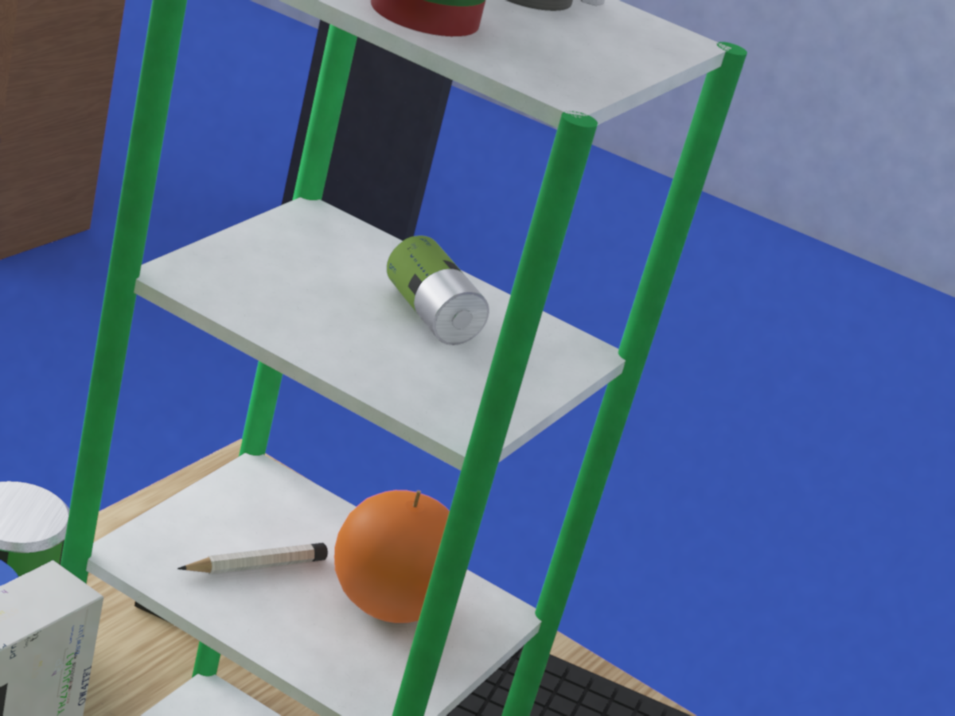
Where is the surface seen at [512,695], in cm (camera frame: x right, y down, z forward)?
(2.1, 20.6, 115.0)

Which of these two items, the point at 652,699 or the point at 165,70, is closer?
the point at 165,70

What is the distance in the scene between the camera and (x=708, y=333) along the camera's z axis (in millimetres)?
3684

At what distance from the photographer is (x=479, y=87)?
837 mm

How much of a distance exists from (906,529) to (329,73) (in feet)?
7.690

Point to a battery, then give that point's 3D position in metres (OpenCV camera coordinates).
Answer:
[438,290], at (-0.021, -0.035, 0.988)

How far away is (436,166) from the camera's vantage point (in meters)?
4.064

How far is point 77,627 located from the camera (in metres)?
1.032

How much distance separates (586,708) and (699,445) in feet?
6.527

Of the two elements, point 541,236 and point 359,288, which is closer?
point 541,236

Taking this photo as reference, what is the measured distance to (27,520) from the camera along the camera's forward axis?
3.994ft

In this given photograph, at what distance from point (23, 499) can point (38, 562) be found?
51 millimetres

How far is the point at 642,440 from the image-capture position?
10.720 feet

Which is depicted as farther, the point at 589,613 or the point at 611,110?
the point at 589,613

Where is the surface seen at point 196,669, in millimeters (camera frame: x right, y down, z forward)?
(-191, 212, 1284)

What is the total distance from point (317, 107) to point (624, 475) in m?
2.125

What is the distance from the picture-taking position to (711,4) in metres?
4.138

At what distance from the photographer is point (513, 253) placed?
3.785 m
